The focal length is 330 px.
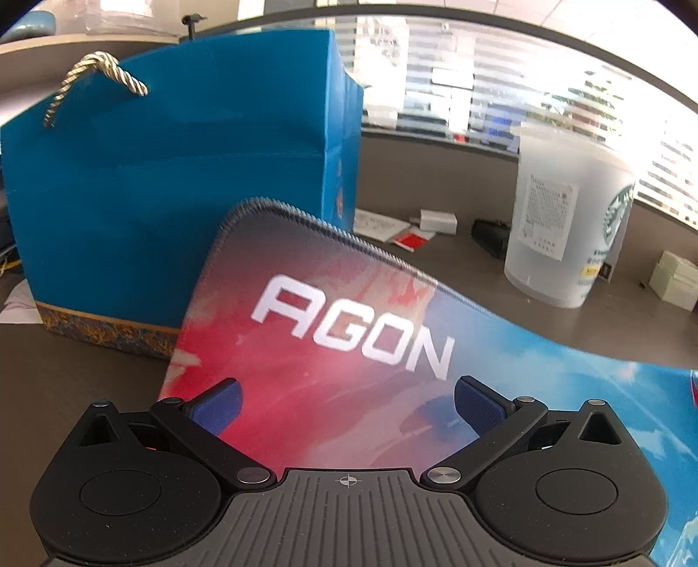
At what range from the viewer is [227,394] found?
0.376 ft

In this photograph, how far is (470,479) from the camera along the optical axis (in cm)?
6.1

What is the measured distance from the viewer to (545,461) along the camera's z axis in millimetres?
60

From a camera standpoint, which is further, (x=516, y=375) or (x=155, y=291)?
(x=516, y=375)

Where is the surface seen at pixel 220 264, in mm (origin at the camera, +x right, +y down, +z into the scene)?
(-59, -18, 138)

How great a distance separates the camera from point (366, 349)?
18.8cm

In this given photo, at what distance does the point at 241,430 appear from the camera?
0.524ft

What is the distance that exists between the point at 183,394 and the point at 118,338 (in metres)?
0.082

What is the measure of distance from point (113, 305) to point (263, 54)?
0.173 m

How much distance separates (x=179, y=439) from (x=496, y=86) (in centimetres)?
52.0

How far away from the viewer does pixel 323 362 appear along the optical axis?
0.180 metres

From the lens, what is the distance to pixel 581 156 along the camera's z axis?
0.217 m

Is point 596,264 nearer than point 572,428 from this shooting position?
No

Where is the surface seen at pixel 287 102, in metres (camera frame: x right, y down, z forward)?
(-0.026, -0.081, 0.112)

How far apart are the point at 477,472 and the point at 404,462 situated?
102 millimetres

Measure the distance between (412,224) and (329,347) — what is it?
339 millimetres

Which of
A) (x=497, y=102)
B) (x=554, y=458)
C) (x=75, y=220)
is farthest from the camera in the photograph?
(x=497, y=102)

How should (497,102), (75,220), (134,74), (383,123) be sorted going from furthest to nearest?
(383,123)
(497,102)
(75,220)
(134,74)

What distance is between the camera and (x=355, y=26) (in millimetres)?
371

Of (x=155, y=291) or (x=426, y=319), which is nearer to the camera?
(x=155, y=291)

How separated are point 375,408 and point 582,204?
0.853 feet

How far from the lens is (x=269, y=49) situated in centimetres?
9.9

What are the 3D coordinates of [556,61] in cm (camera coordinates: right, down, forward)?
(29.8, -35.3, 30.7)
